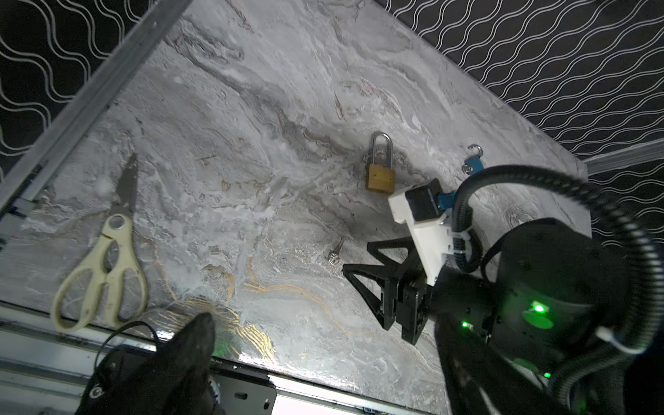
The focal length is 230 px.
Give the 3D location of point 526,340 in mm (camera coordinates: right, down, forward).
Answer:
(149, 102, 174)

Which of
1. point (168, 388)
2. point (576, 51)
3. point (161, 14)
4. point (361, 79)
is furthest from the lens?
point (576, 51)

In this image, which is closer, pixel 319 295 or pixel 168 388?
pixel 168 388

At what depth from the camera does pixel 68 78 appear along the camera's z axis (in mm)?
314

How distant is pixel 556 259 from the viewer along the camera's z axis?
15.4 cm

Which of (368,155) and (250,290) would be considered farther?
(368,155)

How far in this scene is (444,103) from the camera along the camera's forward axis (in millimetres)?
559

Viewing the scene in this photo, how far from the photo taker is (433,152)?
1.675 ft

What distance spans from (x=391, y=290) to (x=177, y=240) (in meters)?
0.275

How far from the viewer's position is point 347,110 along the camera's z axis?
0.450 m

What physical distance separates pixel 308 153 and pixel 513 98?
66.9 centimetres

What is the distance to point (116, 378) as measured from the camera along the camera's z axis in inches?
9.71

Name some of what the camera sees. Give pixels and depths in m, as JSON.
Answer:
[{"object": "long steel shackle", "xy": [373, 150], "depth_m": 0.447}]

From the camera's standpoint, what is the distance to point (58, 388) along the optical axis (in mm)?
240

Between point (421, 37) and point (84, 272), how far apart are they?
30.95 inches

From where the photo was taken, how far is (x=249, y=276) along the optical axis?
0.329m

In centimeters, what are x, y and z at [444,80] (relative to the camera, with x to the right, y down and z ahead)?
(29.4, -26.3, 57.6)

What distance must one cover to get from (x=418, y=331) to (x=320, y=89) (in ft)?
1.276
